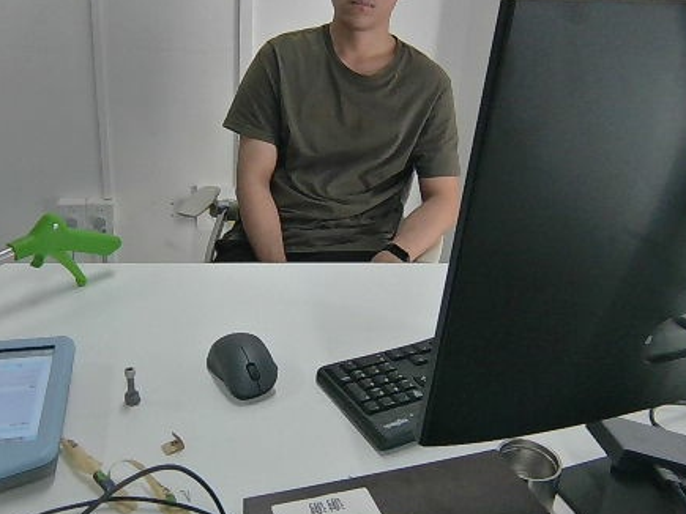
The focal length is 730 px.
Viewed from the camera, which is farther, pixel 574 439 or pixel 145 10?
pixel 145 10

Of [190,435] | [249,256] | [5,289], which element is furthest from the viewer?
[249,256]

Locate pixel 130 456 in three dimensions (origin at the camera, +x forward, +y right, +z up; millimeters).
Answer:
(698, -206, -193)

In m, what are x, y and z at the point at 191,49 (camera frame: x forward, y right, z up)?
(2.132, -0.449, 0.616)

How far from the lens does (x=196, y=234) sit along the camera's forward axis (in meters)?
2.385

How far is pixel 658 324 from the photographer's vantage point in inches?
21.82

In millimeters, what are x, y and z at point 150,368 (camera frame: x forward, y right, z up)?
(834, -222, -129)

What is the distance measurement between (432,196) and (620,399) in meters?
1.029

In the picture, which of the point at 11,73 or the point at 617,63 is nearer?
the point at 617,63

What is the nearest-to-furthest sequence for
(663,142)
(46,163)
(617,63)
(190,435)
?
(617,63)
(663,142)
(190,435)
(46,163)

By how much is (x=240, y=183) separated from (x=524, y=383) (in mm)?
1116

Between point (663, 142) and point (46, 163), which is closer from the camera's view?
point (663, 142)

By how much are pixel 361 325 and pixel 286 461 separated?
0.277 m

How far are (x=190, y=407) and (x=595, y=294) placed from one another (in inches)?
17.58

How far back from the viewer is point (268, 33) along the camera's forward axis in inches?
84.63

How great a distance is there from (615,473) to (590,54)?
15.90 inches

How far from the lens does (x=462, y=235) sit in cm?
45.3

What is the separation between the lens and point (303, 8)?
7.007ft

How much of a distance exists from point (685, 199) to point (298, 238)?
107.6 cm

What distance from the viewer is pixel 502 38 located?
1.307 feet

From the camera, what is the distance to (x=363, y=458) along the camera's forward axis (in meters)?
0.725

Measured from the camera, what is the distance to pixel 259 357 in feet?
2.681

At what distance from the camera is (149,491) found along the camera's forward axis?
65.6 centimetres
